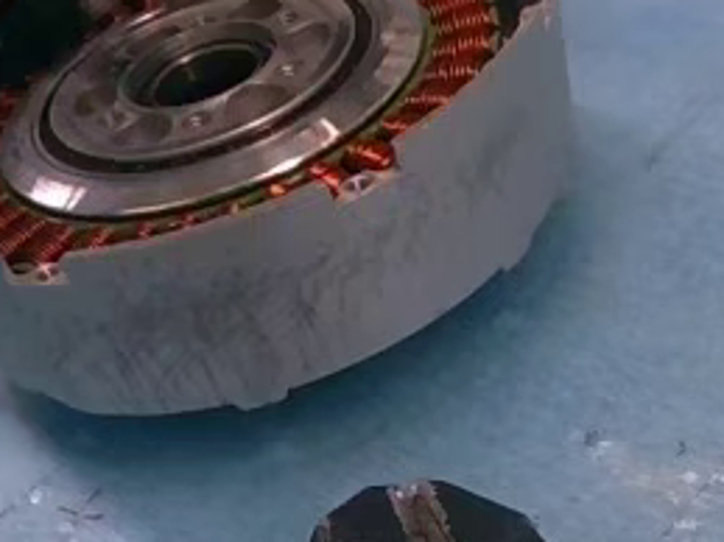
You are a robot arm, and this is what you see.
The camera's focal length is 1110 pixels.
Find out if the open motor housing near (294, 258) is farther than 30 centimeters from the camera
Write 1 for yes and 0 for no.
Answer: 0
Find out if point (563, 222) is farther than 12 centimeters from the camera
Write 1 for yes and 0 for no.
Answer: 1
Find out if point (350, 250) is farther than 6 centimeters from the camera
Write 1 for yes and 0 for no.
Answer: 1
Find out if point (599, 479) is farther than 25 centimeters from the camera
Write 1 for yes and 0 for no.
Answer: 0
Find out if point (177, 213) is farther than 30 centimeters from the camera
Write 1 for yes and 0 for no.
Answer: 0
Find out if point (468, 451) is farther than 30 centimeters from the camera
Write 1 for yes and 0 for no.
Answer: 0
